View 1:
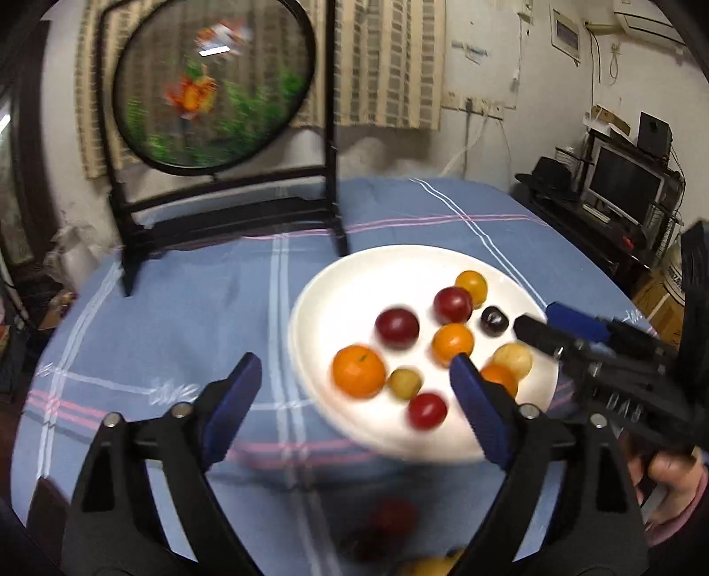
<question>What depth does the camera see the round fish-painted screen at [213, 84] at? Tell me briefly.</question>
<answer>It's about 25.0cm away.</answer>
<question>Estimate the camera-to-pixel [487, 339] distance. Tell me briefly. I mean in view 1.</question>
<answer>Estimated at 25.2cm.</answer>
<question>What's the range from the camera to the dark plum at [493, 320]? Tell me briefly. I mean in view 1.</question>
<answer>24.5cm from the camera.</answer>
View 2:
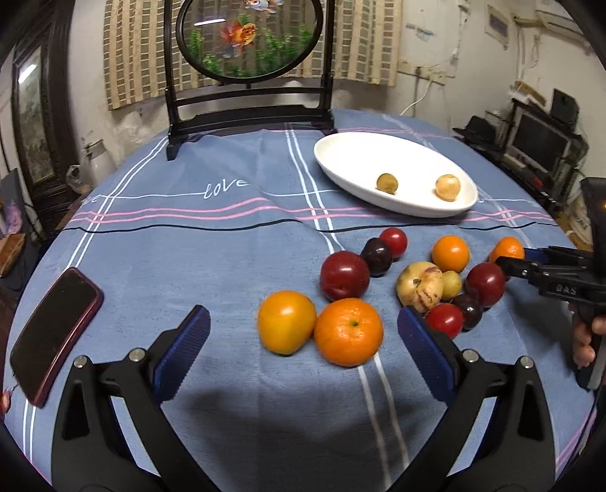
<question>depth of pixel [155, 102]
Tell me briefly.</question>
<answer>That's 86.0cm.</answer>
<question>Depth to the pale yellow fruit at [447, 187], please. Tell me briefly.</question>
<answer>The camera is 27.2cm from the pale yellow fruit at [447, 187].</answer>
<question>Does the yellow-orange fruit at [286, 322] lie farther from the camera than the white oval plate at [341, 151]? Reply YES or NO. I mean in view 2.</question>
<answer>NO</answer>
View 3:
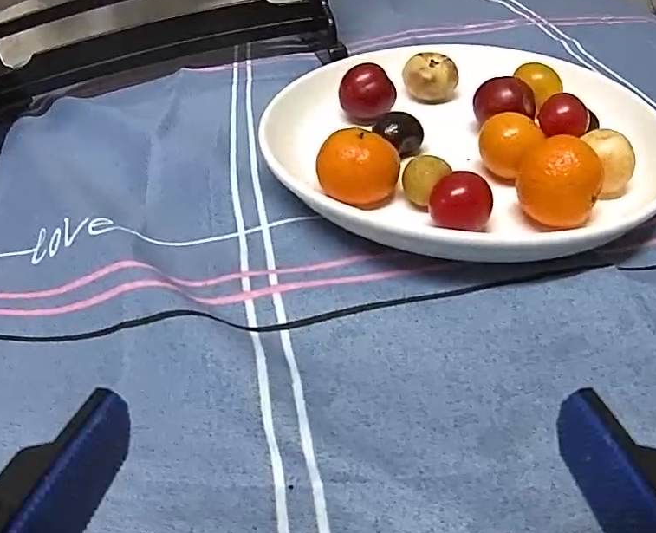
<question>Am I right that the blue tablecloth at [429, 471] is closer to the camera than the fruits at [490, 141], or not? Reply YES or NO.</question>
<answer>YES</answer>
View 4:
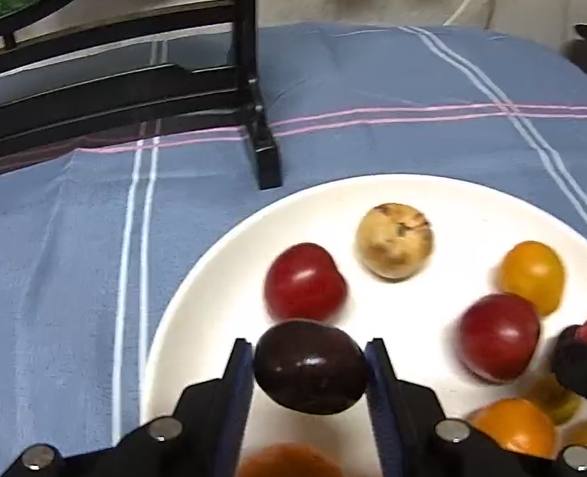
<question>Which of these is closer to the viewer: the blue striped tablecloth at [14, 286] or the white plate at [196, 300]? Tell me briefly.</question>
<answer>Pretty sure it's the white plate.</answer>
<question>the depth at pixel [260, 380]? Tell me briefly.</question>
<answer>Roughly 11.1cm from the viewpoint.</answer>
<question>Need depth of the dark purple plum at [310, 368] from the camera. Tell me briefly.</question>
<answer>Roughly 10.5cm.</answer>
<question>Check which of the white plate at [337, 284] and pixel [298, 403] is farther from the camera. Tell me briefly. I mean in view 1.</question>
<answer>The white plate at [337, 284] is the more distant one.</answer>
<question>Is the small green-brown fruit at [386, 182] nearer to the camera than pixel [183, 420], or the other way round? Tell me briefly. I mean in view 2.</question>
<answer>Should be pixel [183, 420].</answer>
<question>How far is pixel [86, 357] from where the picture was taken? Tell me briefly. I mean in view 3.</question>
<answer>I'd say 22.7cm.</answer>
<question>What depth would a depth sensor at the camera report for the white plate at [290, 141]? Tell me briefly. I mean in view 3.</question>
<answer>Around 31.8cm.</answer>
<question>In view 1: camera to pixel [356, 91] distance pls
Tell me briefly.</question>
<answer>Its depth is about 79.1cm.</answer>
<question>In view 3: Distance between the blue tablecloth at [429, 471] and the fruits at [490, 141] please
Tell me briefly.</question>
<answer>approx 18.2cm</answer>
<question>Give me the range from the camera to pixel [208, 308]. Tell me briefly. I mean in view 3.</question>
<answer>23.9cm, roughly.</answer>
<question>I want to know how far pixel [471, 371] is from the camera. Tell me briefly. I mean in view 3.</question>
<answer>20.6cm or so.</answer>
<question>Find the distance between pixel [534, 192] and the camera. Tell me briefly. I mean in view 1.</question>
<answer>Estimated at 103.8cm.</answer>
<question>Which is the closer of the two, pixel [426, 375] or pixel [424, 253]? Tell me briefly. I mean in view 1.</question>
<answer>The nearer one is pixel [426, 375].</answer>
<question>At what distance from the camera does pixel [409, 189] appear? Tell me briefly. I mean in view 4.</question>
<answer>That's 24.0cm.</answer>
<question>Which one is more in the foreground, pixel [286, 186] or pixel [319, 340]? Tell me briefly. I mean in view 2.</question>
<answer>That's pixel [319, 340].</answer>
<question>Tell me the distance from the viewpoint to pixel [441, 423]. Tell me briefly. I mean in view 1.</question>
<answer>Somewhere near 17.1cm.</answer>
